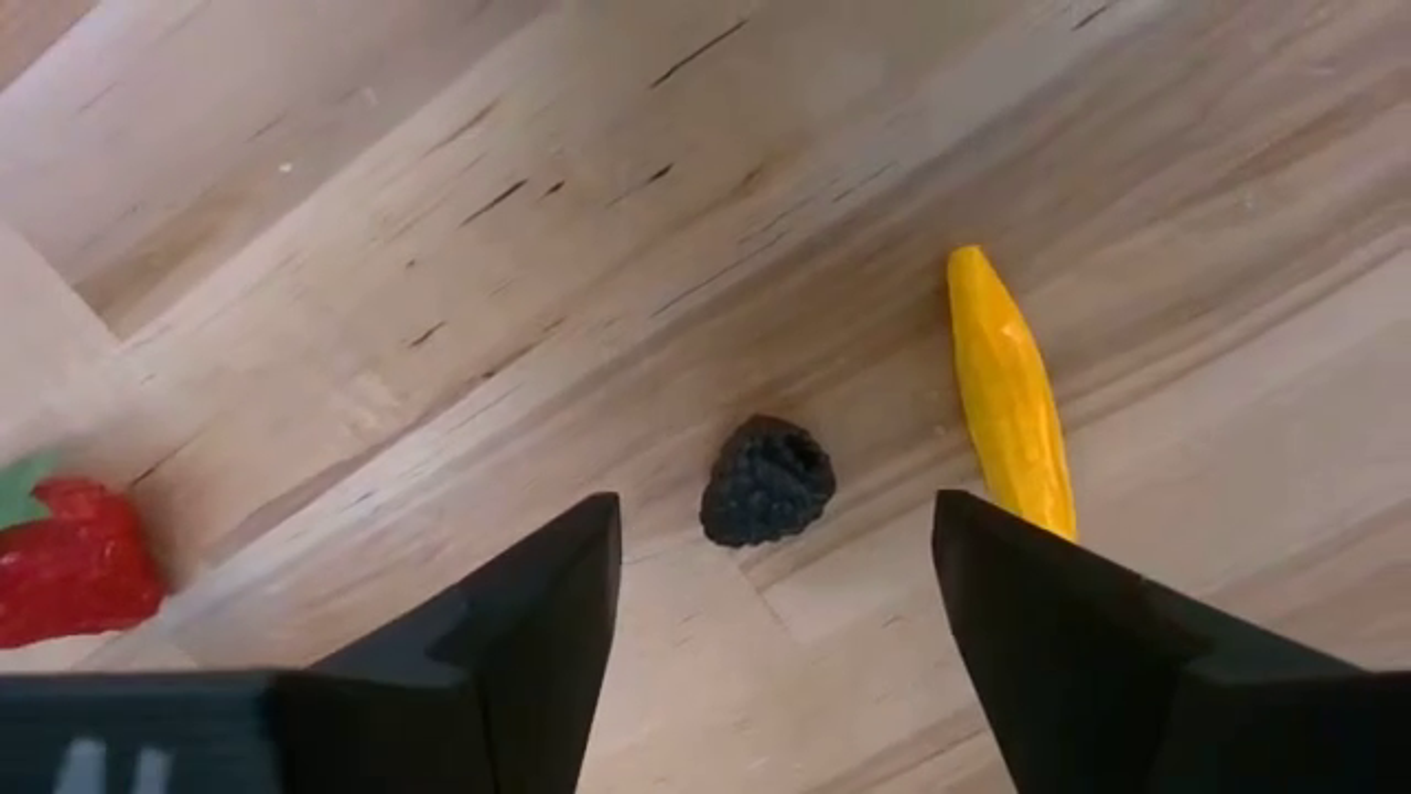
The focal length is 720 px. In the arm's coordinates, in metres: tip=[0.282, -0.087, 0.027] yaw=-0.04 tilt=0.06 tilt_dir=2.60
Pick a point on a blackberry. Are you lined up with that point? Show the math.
Blackberry: at (768, 481)
Spot straight below the gripper: (786, 464)
Offset right in the image ≈ -0.003 m
Offset up in the image ≈ -0.003 m
Image right, in the arm's axes = (cos(yaw), sin(yaw)) = (cos(-0.04), sin(-0.04)) = (0.999, -0.040)
Image up, in the arm's axes = (-sin(yaw), cos(yaw)) = (0.040, 0.999)
Move = offset right × image right + offset up × image up = -0.003 × (0.999, -0.040) + (-0.003) × (0.040, 0.999) = (-0.003, -0.003) m
Target = tip + move = (0.282, -0.087) + (-0.003, -0.003) = (0.279, -0.090) m
Length of the move = √((-0.003)² + (-0.003)²) = 0.004 m
Lined up (within 0.02 m)? 0.004 < 0.02, so yes
